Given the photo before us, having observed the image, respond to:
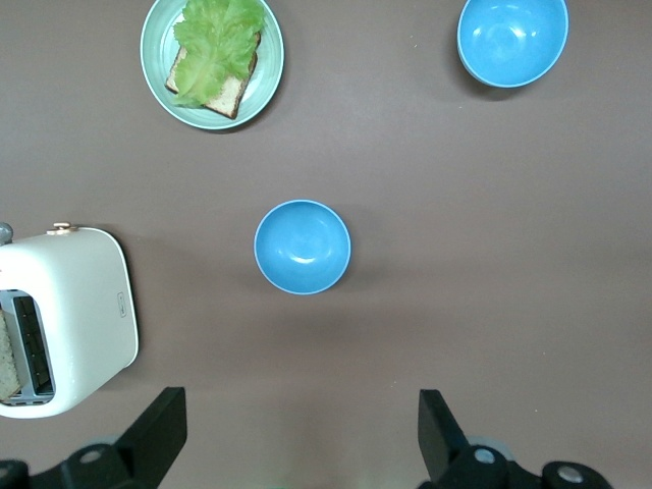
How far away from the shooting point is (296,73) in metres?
0.56

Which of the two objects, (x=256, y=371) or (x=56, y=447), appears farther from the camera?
(x=56, y=447)

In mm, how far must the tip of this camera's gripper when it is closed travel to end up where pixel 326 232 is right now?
424

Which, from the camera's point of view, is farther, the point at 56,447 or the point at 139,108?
the point at 56,447

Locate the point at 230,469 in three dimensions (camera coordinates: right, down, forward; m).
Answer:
(-0.172, 0.385, 0.685)

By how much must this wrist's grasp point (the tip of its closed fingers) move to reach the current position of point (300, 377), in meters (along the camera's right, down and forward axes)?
(-0.037, 0.148, 0.480)

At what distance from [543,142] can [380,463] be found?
0.57 m

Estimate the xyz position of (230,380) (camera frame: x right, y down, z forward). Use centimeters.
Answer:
(-16.3, 21.8, 65.3)

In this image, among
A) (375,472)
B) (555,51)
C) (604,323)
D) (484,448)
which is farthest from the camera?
(375,472)

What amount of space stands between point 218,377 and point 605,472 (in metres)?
0.66

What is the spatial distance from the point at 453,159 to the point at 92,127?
539mm

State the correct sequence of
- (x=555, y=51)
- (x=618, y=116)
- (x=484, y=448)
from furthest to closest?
(x=618, y=116) → (x=555, y=51) → (x=484, y=448)

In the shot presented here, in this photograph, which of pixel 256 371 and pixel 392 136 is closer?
pixel 392 136

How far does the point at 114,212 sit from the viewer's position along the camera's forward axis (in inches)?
24.05

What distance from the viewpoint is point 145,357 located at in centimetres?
65.4

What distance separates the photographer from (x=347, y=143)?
0.57m

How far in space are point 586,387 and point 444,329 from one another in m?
0.24

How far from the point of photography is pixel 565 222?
0.57m

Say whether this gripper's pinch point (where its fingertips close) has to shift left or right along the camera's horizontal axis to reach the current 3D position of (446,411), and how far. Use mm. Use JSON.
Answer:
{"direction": "right", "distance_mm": 50}

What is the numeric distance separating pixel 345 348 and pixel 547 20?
0.53 metres

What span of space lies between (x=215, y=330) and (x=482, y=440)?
18.61 inches

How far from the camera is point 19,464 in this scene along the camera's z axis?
0.329ft

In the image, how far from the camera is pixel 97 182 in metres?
0.60

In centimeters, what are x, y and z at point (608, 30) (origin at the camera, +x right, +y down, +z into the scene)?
(37.4, -29.3, 52.4)

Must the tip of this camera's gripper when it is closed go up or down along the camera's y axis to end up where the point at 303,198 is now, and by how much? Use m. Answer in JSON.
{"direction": "up", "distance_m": 0.138}

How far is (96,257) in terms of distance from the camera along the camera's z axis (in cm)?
55.4

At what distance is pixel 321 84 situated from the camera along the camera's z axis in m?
0.56
